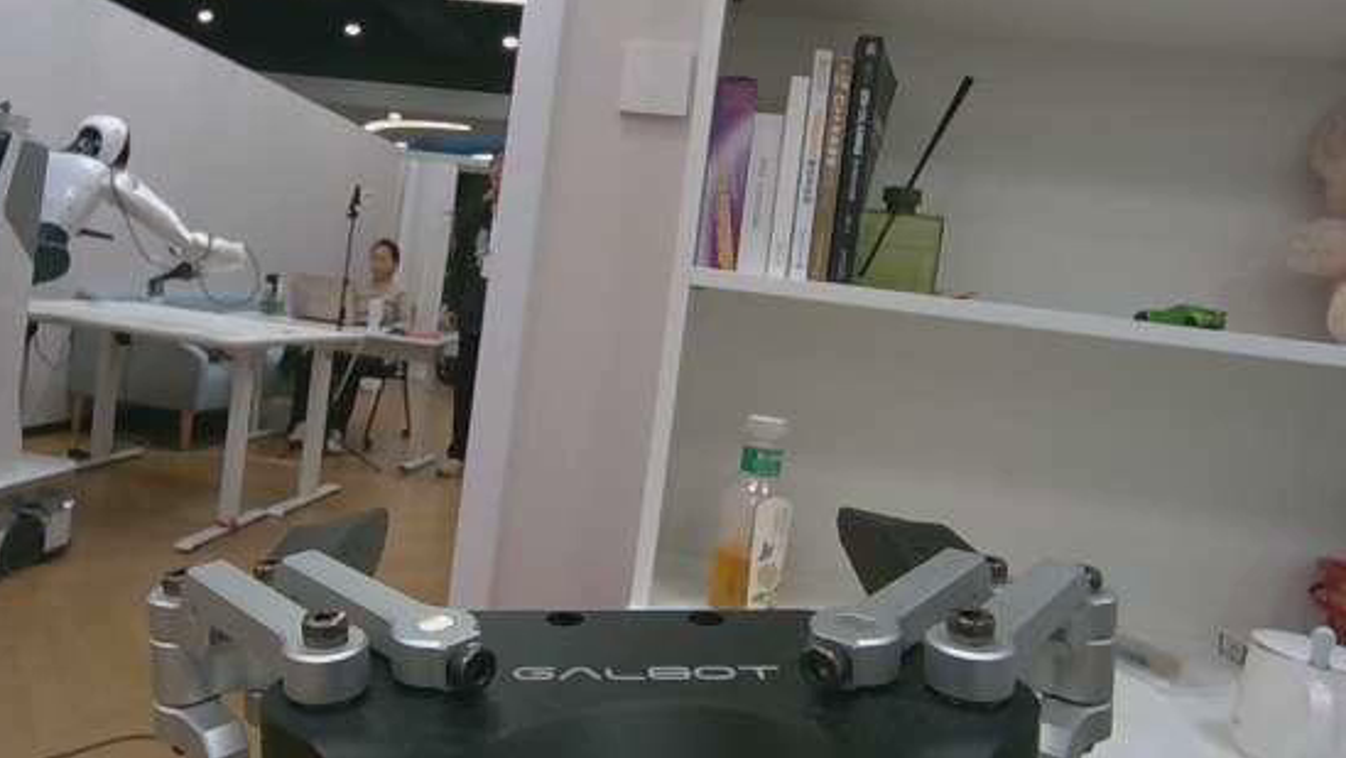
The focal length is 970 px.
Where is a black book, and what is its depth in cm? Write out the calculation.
Position in the image: (874, 84)
Endpoints: (850, 280), (878, 39)
Size in pixels = sqrt((878 - 850)**2 + (280 - 39)**2) = 243 px
True size ~ 24.7 cm
Distance from the camera = focal length * true size / size in pixels = 970 * 24.7 / 243 = 98.6 cm
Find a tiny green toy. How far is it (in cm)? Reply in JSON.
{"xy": [1185, 315], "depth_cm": 94.8}
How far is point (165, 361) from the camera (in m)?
4.559
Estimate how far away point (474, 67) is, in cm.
666.6
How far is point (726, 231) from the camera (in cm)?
100.8
